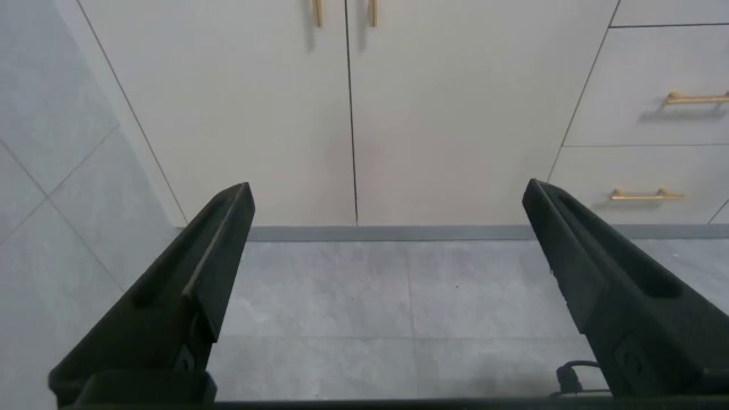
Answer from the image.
The spot at pixel (104,108) has a depth from the camera of 26.9 inches.
Between the spot at pixel (532,342) and the spot at pixel (360,25), the one lying at greater depth is the spot at pixel (532,342).
The spot at pixel (496,30) has a depth from the camera of 23.7 inches.
Along the camera's viewing axis, the spot at pixel (688,167) is 32.1 inches out.
The distance separating the spot at pixel (360,25) and the spot at pixel (532,342) is roughly 28.9 inches.
The camera is separated from the spot at pixel (441,284) by 37.0 inches.
